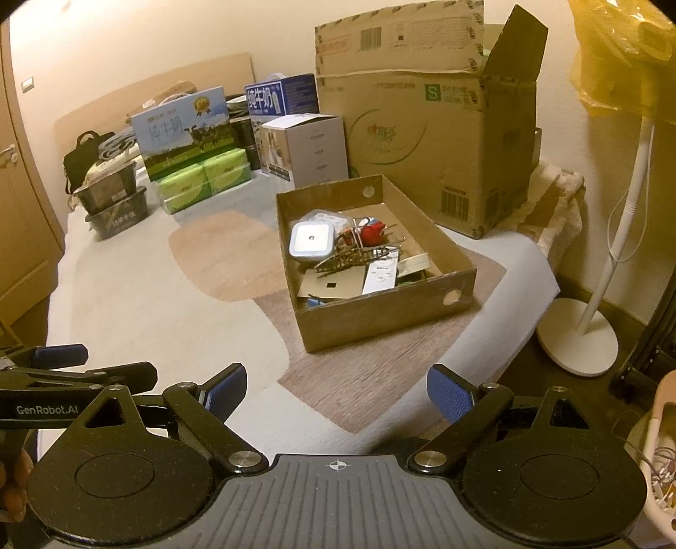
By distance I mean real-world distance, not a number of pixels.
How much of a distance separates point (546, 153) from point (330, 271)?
0.853 meters

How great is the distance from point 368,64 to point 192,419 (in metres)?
0.587

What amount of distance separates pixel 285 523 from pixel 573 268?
120.7 cm

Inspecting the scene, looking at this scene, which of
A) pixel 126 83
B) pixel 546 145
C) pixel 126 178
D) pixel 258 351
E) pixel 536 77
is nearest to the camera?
pixel 258 351

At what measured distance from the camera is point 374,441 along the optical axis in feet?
0.881

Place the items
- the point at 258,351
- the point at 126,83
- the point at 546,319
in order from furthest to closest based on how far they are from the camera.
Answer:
1. the point at 126,83
2. the point at 546,319
3. the point at 258,351

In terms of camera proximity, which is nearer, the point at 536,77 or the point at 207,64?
the point at 536,77

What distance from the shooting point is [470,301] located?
1.201 feet

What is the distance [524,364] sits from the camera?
0.821 meters

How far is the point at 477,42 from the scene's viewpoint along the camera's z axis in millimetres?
295

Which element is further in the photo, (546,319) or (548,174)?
(546,319)

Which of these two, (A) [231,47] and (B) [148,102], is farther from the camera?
(A) [231,47]

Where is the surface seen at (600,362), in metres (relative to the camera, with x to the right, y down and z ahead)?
(0.820, 0.217, 0.707)

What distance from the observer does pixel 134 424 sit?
61 millimetres

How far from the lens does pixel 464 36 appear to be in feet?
0.996

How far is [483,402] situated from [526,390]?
877 millimetres

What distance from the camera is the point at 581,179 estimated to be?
2.157 ft

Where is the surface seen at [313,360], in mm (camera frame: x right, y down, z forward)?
(-25, 75, 346)

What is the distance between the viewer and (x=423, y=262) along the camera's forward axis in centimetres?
39.3

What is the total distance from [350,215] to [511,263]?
30.8cm

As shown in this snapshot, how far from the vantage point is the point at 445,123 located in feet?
1.347

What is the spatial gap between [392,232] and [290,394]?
0.332m

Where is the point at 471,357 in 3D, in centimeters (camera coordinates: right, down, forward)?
(15.5, 7.5, 33.5)
